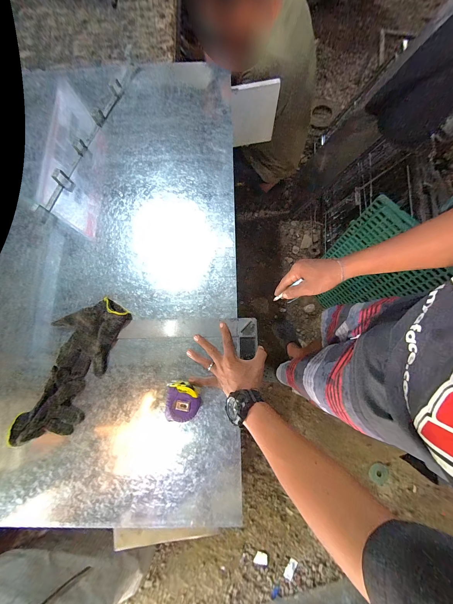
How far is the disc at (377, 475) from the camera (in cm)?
115.2
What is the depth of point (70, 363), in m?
0.481
